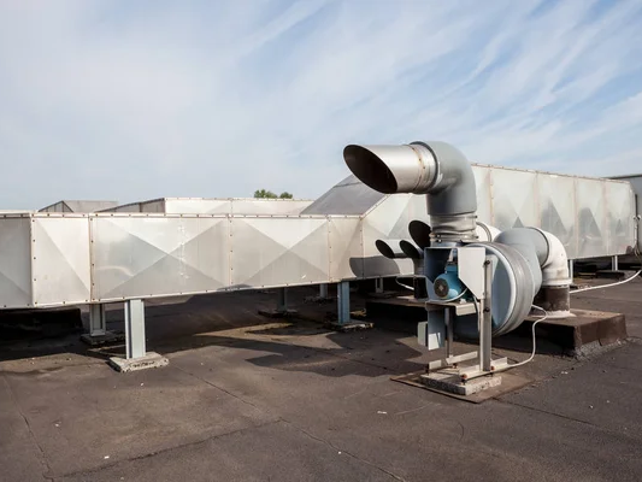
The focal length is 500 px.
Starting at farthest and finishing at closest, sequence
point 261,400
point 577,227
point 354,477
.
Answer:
1. point 577,227
2. point 261,400
3. point 354,477

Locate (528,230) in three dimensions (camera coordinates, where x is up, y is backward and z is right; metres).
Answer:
(0.17, -8.60, 3.53)

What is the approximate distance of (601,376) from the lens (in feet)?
23.0

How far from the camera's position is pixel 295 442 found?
5045mm

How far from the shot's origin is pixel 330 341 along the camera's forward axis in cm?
989

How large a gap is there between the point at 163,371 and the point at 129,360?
72cm

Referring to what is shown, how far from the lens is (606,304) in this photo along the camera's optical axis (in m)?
12.9

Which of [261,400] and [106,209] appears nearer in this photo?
[261,400]

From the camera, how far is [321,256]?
1081cm

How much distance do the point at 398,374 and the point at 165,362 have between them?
3.91 meters

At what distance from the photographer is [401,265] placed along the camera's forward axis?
39.9 feet

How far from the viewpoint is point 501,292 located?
6.77m

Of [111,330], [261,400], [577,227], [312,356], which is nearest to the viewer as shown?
[261,400]

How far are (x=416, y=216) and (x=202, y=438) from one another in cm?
885

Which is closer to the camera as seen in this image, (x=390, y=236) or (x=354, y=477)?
(x=354, y=477)

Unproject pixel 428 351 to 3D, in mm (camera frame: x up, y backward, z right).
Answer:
(-1944, -8891, 1890)

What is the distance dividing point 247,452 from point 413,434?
5.56 feet

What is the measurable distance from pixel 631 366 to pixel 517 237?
8.14ft

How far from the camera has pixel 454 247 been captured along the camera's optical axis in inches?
267

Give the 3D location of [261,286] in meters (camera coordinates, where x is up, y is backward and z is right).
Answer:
(-0.89, -9.92, -1.16)

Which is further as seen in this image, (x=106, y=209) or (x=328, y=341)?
(x=106, y=209)

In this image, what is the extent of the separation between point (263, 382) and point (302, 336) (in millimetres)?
3247

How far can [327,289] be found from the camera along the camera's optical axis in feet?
55.5
